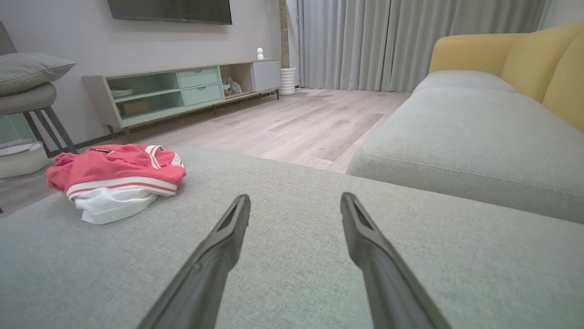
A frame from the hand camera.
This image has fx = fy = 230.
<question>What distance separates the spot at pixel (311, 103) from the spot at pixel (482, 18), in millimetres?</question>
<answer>~2157 mm</answer>
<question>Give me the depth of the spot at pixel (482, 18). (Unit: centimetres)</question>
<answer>Estimated at 242.3 cm.</answer>
